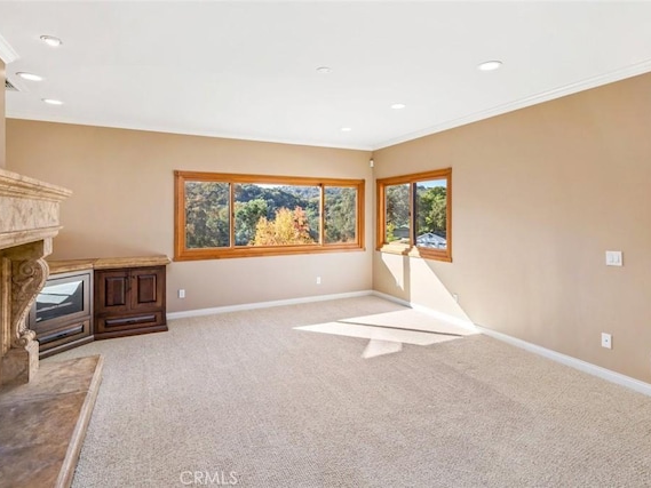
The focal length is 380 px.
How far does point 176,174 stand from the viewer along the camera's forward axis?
16.8 feet

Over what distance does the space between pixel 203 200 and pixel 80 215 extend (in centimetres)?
149

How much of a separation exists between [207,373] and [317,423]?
4.25 feet

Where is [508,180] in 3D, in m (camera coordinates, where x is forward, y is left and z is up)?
(4.15, -2.00, 0.70)

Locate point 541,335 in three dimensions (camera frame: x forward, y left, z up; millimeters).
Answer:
(3852, -2191, -927)

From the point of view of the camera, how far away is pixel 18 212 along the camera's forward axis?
215cm

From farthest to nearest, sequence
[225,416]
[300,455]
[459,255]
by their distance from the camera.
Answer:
[459,255] → [225,416] → [300,455]

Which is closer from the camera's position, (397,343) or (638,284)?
(638,284)

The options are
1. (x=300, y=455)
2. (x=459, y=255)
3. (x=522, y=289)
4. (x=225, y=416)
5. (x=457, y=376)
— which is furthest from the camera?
(x=459, y=255)

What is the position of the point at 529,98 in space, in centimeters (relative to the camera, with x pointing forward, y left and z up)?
(379, -203, 145)

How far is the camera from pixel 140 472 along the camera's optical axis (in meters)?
2.07

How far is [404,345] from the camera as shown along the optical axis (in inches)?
162

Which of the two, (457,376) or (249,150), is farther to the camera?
(249,150)

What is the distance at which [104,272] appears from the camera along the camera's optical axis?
432cm

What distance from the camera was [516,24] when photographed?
237cm

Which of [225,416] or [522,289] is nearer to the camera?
[225,416]

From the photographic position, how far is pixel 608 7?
219cm

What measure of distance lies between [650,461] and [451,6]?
9.34 ft

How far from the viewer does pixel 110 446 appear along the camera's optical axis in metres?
2.30

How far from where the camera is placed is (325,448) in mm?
2297

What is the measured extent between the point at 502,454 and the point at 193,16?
3.18 m

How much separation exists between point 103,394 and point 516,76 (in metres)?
4.25

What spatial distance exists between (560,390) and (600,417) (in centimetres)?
41
